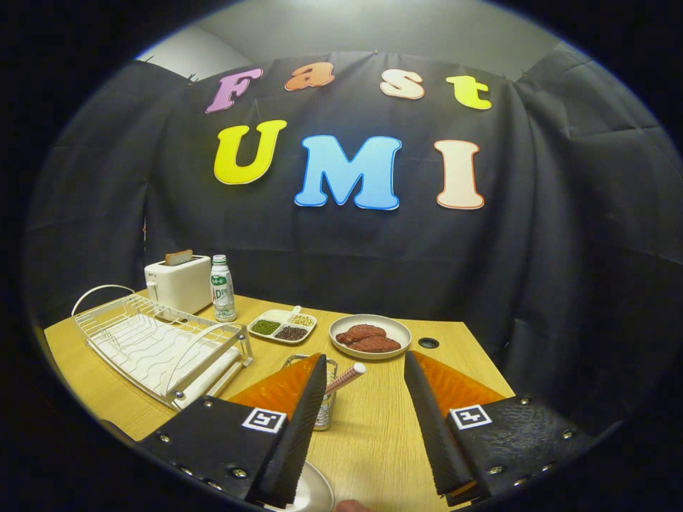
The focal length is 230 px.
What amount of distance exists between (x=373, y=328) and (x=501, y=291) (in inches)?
19.53

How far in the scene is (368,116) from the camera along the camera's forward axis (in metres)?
0.704

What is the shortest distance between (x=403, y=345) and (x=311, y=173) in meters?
0.669

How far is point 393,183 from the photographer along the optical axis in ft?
2.364

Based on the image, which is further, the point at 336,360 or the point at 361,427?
the point at 336,360

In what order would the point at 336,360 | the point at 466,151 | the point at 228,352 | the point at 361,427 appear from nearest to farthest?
1. the point at 361,427
2. the point at 228,352
3. the point at 336,360
4. the point at 466,151

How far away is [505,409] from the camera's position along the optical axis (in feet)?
0.169

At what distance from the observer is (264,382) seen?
0.098 m

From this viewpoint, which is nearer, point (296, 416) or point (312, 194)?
point (296, 416)

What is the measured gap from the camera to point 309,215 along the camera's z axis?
775 mm

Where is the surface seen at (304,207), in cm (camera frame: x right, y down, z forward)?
(-12.9, -19.0, 77.3)

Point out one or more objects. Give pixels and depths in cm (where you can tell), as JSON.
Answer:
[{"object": "bottle", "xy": [223, 289], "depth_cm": 54.6}, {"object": "wooden table", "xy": [382, 427], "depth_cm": 23.7}, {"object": "white wire dish rack", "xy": [158, 341]}, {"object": "white toaster", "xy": [178, 282], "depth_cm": 49.5}, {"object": "small metal wire basket", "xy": [326, 398]}, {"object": "pale plate", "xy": [312, 491]}]

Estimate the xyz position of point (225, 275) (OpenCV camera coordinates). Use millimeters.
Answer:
(-303, 54, 550)

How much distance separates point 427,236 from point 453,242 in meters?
0.093

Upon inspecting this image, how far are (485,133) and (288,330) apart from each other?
100.7 cm

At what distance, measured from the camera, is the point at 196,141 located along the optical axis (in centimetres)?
76.7

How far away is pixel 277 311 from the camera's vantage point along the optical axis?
0.643m

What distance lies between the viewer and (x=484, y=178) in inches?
25.98
